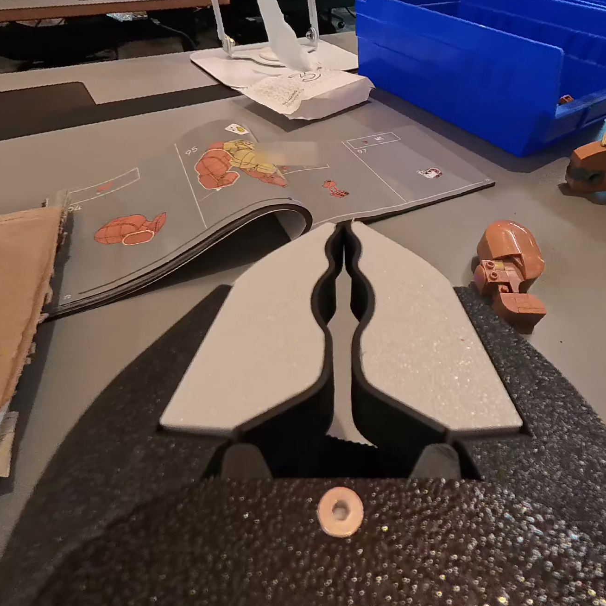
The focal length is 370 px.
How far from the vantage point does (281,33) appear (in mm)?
428

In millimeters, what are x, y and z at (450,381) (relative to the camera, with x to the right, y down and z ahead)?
(28, 15, 70)

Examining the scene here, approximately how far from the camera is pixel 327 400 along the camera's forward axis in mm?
77

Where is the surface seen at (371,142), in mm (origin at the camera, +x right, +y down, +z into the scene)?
(71, -166, 357)

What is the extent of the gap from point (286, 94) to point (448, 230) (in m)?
0.251

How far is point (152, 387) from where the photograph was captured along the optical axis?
76mm

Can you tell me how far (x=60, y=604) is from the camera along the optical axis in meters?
0.049

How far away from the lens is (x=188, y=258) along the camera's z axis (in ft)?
0.777

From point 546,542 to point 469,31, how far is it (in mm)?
408

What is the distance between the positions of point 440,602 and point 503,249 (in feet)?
0.706

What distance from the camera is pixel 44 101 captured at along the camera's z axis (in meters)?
0.422

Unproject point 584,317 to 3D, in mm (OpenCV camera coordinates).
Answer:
(176, 8, 216)

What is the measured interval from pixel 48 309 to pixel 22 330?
17 mm

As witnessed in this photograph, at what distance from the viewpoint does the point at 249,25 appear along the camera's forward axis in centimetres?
175.9

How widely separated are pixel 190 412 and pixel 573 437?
6.5cm

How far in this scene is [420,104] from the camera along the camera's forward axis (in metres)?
0.411

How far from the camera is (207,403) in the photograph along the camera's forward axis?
0.072 meters
